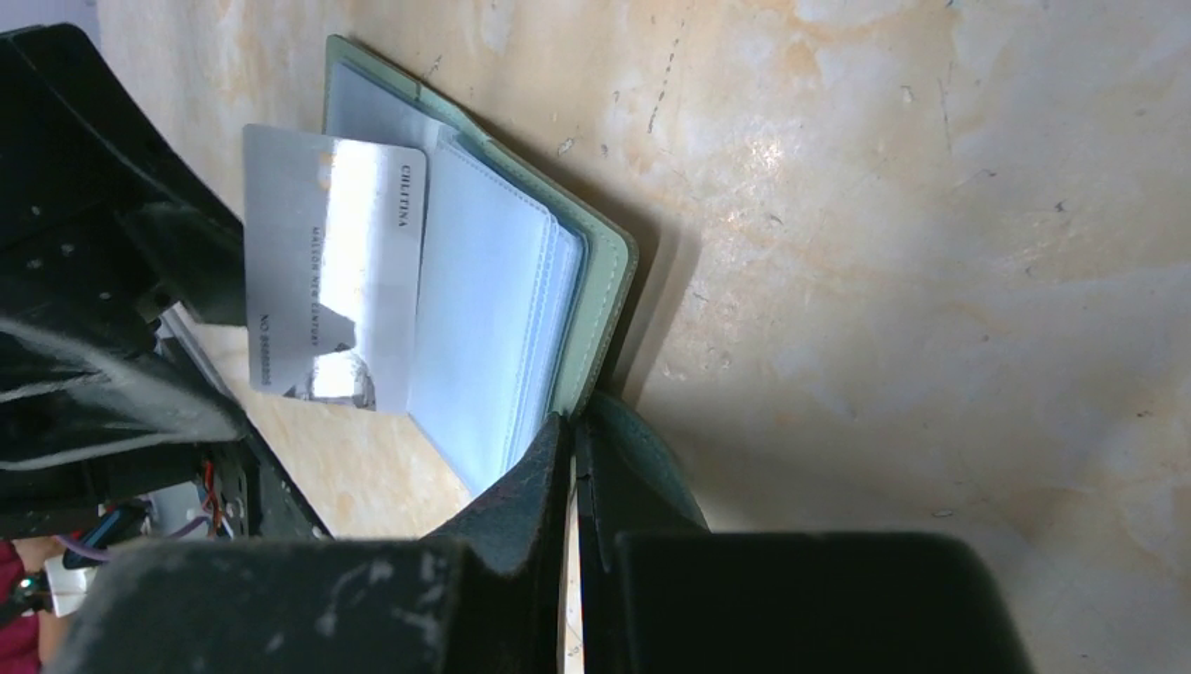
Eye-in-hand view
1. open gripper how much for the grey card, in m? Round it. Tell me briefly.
The width across the grey card works out to 0.05 metres.
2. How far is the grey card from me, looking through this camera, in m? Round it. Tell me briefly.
From where the picture was taken, the grey card is about 0.18 metres away.
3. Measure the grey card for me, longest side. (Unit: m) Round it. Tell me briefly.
In the real world, the longest dimension of the grey card is about 0.08 metres.
